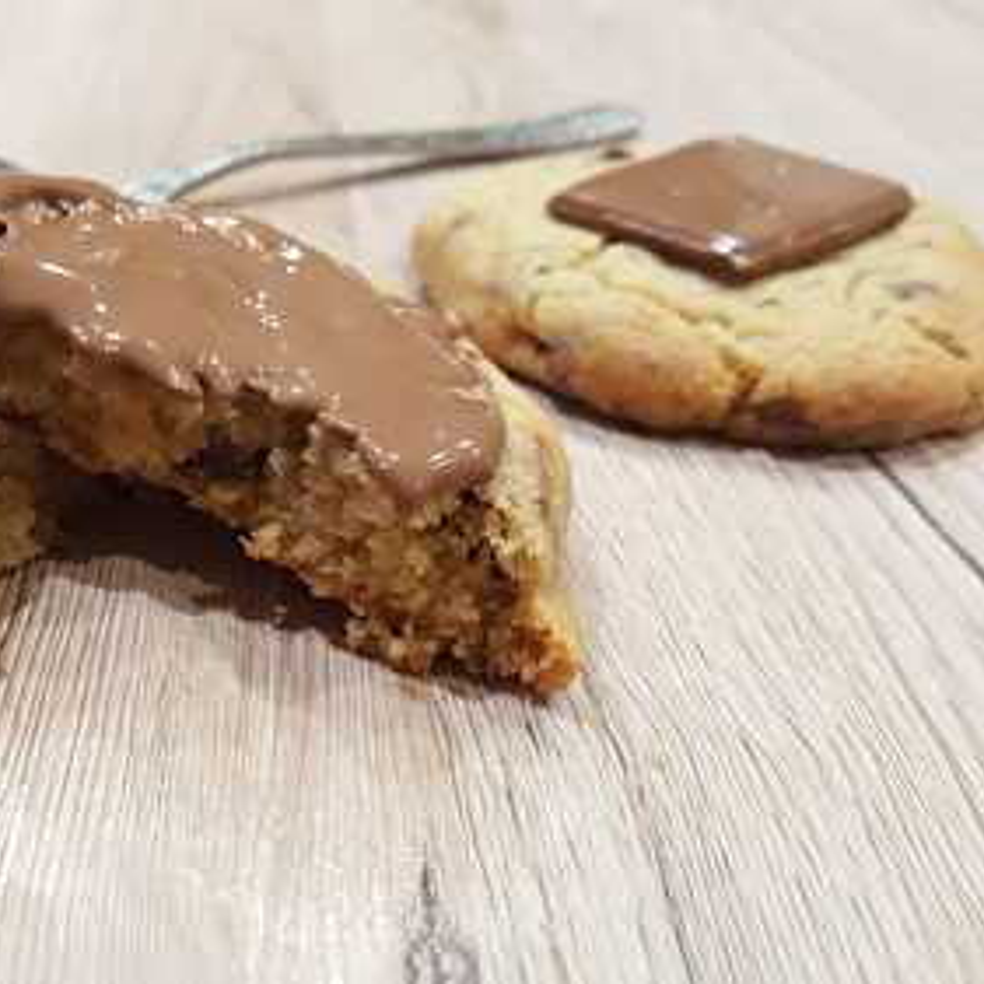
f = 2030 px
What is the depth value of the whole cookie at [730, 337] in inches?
10.2 in
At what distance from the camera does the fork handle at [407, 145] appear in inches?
13.1 in
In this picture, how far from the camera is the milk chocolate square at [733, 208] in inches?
10.8 in
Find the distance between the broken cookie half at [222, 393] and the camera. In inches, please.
8.6 in
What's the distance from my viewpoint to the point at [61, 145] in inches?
13.8 in
